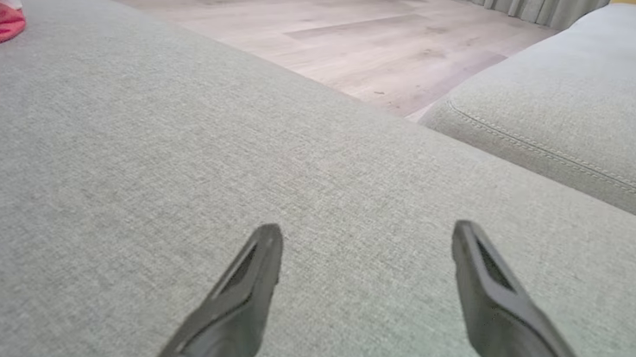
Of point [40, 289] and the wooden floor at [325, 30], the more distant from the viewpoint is the wooden floor at [325, 30].
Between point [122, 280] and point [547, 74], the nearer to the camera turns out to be point [122, 280].
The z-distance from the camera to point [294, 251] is 16 cm.
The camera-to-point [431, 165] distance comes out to 24 cm.
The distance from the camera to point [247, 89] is 29 cm.
